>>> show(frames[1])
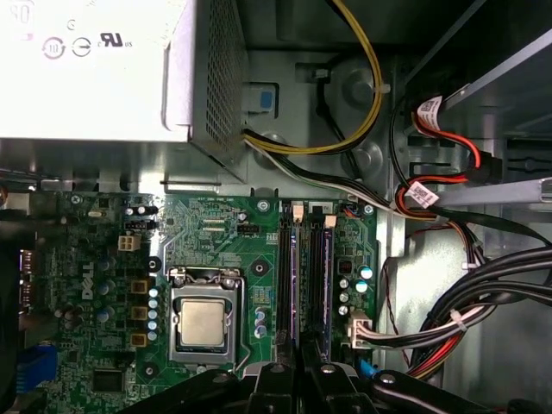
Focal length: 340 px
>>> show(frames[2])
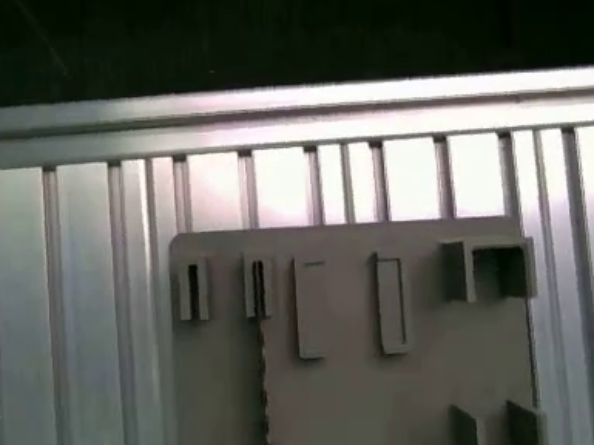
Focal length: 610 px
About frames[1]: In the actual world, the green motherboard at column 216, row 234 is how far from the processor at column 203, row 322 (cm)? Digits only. 6.1
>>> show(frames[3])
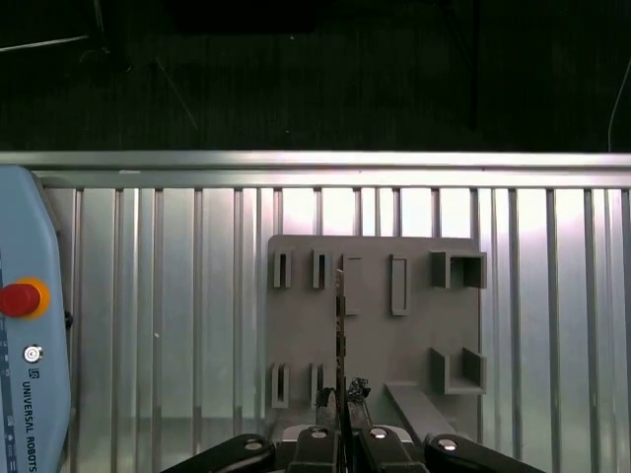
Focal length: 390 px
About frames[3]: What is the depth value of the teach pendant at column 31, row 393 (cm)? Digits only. 34.3
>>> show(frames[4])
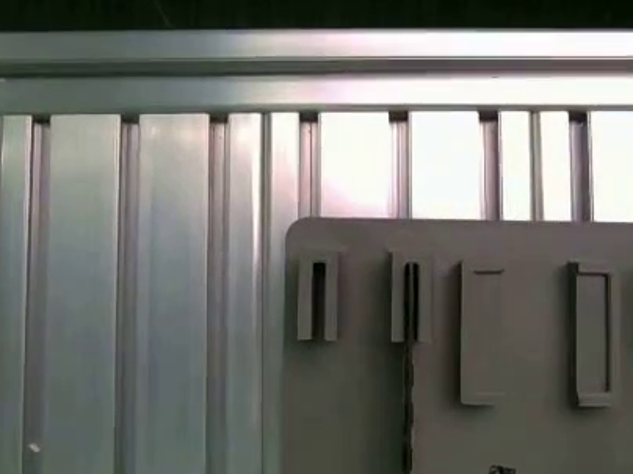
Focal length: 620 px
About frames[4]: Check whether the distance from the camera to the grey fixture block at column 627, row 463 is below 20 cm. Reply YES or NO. NO.
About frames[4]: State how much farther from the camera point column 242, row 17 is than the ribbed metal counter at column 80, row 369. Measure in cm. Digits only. 85.2
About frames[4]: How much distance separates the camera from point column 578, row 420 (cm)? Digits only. 25.0
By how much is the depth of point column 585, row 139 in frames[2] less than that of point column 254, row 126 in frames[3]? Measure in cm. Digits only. 83.6
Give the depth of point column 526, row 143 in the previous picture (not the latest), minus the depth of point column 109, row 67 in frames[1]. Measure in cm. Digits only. 112.2
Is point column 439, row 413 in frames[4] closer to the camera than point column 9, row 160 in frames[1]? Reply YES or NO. NO.
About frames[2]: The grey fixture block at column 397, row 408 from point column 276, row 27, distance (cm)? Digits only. 99.2
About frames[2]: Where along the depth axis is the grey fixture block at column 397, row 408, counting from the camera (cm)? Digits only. 35.6
